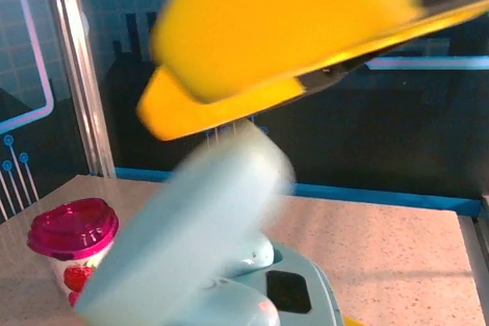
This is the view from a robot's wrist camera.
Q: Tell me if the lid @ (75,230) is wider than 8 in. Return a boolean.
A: false
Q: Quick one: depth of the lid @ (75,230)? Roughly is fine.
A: about 17 in
